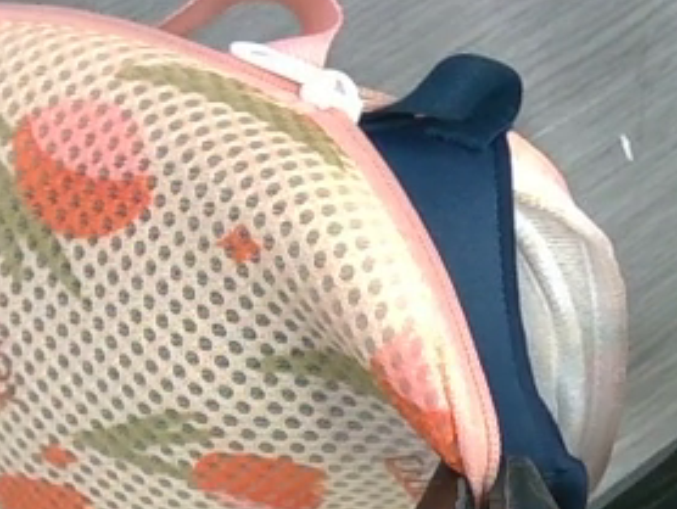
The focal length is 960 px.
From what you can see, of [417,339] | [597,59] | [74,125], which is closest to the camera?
[417,339]

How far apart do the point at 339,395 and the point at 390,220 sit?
2.7 centimetres

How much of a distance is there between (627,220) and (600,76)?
0.049 meters

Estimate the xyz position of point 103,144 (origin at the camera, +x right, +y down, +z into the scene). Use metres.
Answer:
(-0.033, -0.015, 0.147)

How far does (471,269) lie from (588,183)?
16.6 centimetres

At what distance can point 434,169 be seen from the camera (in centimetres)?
16.4

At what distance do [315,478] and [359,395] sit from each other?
0.017m

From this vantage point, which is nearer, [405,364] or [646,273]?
[405,364]

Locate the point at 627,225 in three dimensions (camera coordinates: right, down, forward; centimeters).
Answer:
(9.8, -1.0, 31.7)

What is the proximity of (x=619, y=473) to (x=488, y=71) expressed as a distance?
192 mm

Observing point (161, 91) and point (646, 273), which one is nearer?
point (161, 91)

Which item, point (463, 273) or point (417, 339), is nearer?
point (417, 339)

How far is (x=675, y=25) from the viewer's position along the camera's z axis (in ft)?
1.059

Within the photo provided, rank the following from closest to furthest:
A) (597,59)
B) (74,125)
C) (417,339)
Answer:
1. (417,339)
2. (74,125)
3. (597,59)

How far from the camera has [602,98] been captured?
318 millimetres

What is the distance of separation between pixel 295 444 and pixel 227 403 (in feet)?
0.038

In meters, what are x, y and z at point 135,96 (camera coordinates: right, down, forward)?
(-0.029, -0.022, 0.149)

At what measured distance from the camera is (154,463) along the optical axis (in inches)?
5.95

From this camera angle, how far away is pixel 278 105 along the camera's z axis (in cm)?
14.8

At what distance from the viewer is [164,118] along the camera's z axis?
146 millimetres

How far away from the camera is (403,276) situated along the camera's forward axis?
13.1cm

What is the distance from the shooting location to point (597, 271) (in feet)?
0.682

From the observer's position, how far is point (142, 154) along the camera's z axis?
5.70 inches
